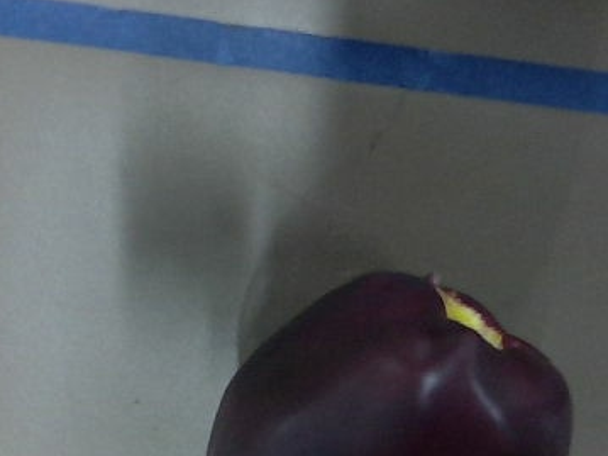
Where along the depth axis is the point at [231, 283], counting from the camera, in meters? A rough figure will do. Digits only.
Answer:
0.21
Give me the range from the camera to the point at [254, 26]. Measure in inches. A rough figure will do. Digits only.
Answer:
7
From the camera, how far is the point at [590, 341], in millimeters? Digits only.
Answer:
208
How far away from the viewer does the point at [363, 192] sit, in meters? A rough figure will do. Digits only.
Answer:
0.20
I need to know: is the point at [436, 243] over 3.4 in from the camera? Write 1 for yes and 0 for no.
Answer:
1
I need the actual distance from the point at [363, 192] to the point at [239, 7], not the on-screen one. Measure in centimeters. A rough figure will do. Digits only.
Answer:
5
